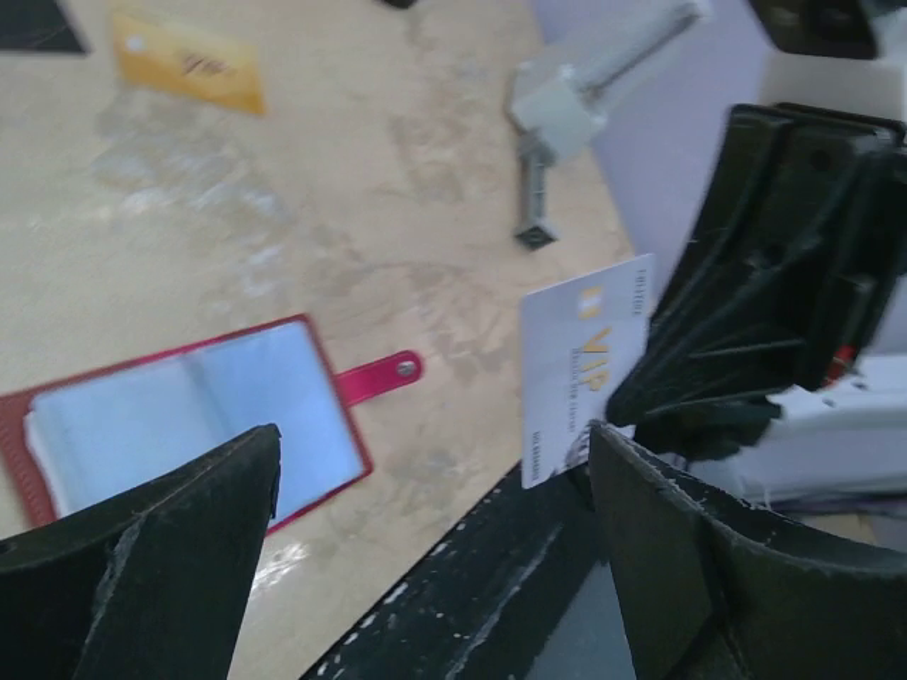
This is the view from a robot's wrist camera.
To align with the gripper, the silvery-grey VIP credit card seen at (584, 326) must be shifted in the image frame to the left.
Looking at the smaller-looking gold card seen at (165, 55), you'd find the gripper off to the right in this shot.
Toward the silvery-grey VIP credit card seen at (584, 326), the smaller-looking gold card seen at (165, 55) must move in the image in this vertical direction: down.
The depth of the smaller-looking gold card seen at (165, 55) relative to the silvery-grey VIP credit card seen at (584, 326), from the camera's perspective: farther.
